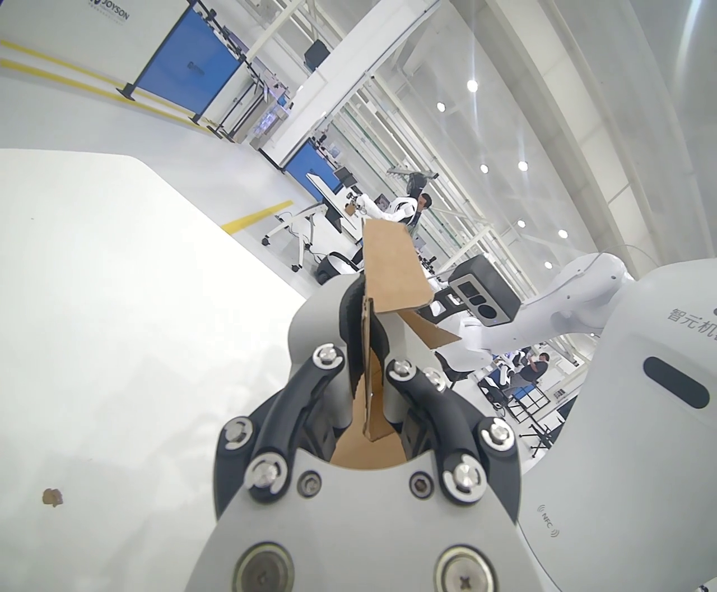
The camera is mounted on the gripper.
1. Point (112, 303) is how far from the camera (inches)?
11.7 inches
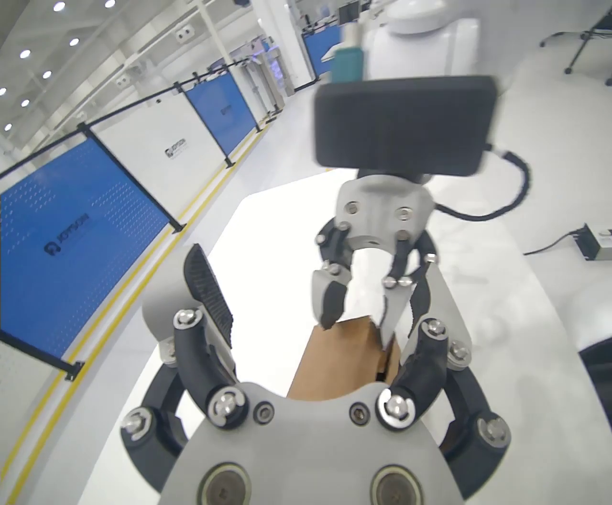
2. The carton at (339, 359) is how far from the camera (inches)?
7.2 inches
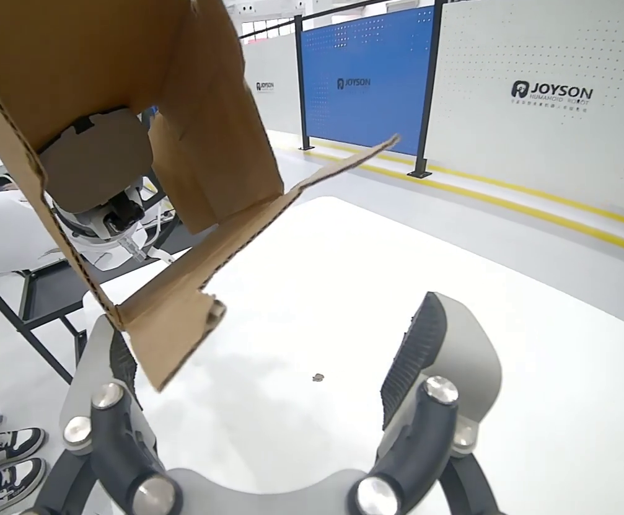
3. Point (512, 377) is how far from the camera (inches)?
13.2 inches
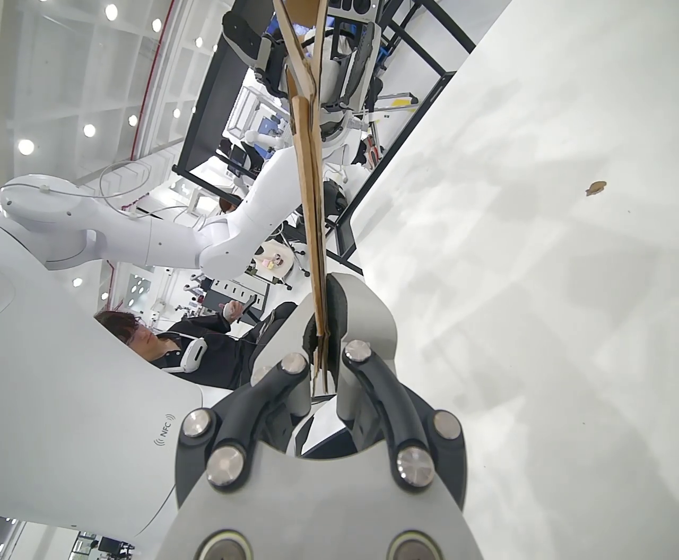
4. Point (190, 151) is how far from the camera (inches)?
32.4 inches
